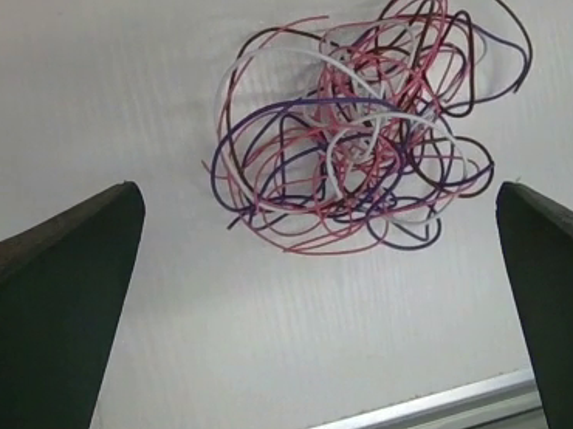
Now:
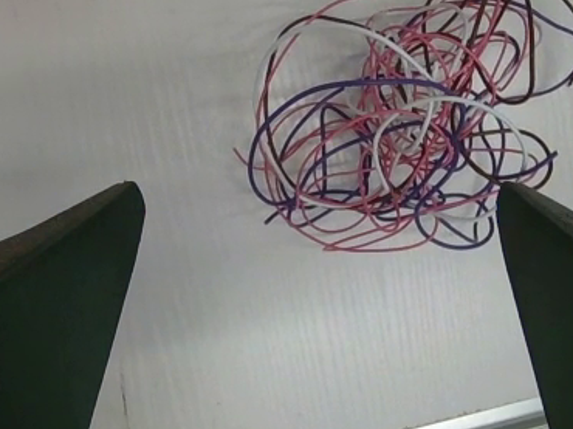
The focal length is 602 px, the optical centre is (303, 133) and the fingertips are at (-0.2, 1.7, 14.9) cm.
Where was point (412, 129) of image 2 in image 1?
[364, 139]
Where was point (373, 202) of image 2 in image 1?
[329, 206]
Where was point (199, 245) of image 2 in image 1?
[164, 247]
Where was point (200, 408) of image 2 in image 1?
[168, 397]
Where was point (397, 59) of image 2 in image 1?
[348, 79]
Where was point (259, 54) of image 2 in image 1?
[219, 68]
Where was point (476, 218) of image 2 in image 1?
[427, 221]
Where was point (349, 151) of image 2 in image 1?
[306, 158]
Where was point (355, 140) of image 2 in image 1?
[312, 148]
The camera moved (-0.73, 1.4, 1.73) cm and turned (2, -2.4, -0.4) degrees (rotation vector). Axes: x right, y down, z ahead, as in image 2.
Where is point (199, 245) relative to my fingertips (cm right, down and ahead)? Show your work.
Match in image 1: (164, 247)
Lens distortion: small
Without the rotation = (164, 247) rotated by (-2, 2.4, 0.4) degrees = (189, 267)
Parallax in y = 267 − 245 = 22 px
Pixels from centre = 267 − 133 = 134 px
Depth = (focal length × move down − pixels from centre × move ahead) ÷ parallax = (602 × 1.4 − 134 × 1.73) ÷ 22 = (842.8 − 231.82) ÷ 22 = 610.98 ÷ 22 = 27.8 cm
Right of the camera = (x − centre x) × depth ÷ focal length = (199 − 303) × 27.8 ÷ 602 = -4.8 cm
Down from the camera = (y − centre y) × depth ÷ focal length = (245 − 133) × 27.8 ÷ 602 = 5.2 cm
Offset = (right, down, depth) − fingertips = (-4.8, 5.2, 27.8) − (-0.2, 1.7, 14.9) = (-4.6, 3.5, 12.9) cm
Between the fingers? no
